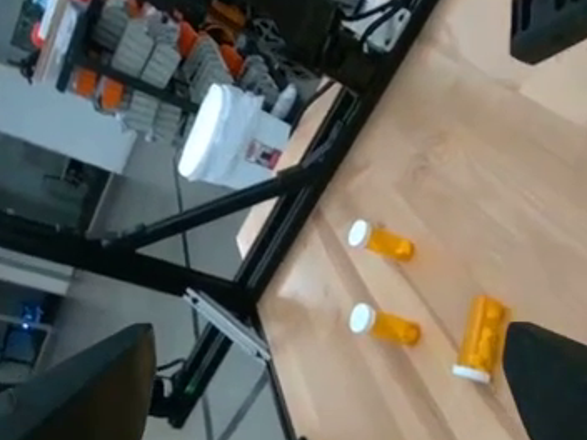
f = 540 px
From the camera's viewpoint, the farther of the surface at (32, 107) and the surface at (474, 325) is the surface at (32, 107).
The estimated depth of the surface at (47, 64) from the camera is eight feet.
Looking at the surface at (122, 54) and the surface at (175, 322), the one further back is the surface at (175, 322).
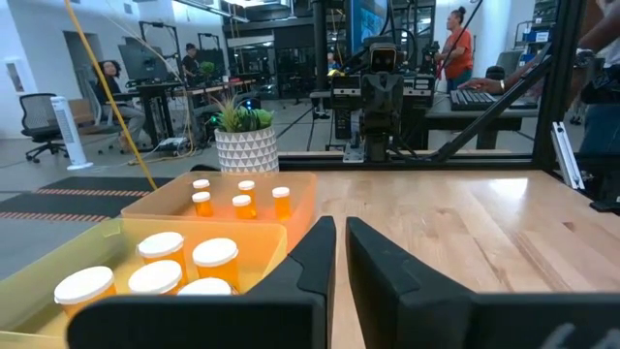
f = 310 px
From the camera's viewpoint, the farther of the surface at (589, 273) and the surface at (215, 196) is the surface at (215, 196).
The estimated depth of the surface at (52, 176) from the camera is twelve feet.
Looking at the surface at (441, 132) and the surface at (503, 202), the one further back is the surface at (441, 132).
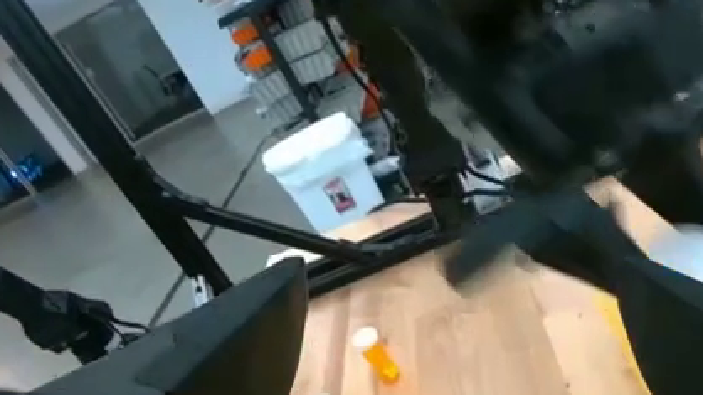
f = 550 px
From the camera's viewpoint, the farther of the surface at (95, 189) and the surface at (614, 42) is the surface at (95, 189).
The estimated depth of the surface at (301, 392) from the camera is two feet.
Looking at the surface at (21, 190) and the surface at (310, 268), the one further back is the surface at (21, 190).
